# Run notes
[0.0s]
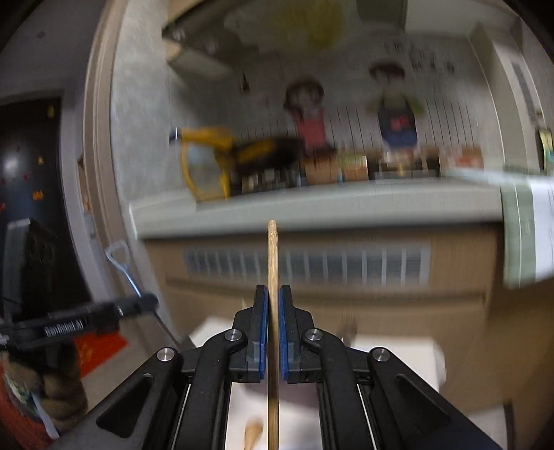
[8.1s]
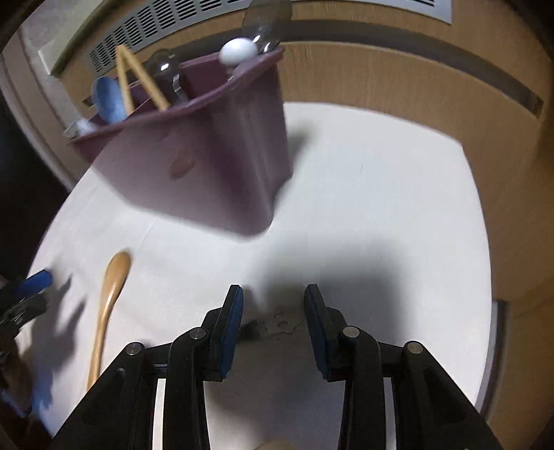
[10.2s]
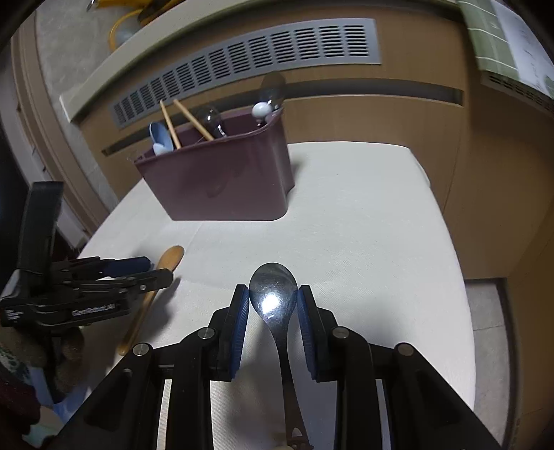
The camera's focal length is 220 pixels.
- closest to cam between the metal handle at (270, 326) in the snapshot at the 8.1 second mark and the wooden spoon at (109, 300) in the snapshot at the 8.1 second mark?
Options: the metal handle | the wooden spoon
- the metal handle
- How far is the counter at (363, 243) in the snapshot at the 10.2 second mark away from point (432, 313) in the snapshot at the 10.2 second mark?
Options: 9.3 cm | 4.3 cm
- 9.3 cm
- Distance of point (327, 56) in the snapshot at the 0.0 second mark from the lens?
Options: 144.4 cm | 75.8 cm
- 75.8 cm
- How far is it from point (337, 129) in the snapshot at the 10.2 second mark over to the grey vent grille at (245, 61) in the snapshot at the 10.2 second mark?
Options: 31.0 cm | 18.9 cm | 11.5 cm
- 18.9 cm
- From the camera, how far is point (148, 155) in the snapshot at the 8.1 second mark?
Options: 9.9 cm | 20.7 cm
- 9.9 cm
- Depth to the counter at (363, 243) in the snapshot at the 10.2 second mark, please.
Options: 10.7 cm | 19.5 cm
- 19.5 cm
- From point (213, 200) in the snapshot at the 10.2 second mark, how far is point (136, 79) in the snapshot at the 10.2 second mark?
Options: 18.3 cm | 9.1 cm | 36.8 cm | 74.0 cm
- 36.8 cm
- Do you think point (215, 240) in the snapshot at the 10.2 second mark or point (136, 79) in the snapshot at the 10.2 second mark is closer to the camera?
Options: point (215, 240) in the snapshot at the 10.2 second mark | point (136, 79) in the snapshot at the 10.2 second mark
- point (215, 240) in the snapshot at the 10.2 second mark
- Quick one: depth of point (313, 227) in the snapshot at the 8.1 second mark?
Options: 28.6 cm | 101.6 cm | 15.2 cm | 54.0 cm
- 15.2 cm
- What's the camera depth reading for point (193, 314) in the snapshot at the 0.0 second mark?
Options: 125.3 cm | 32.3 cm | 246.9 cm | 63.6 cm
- 63.6 cm
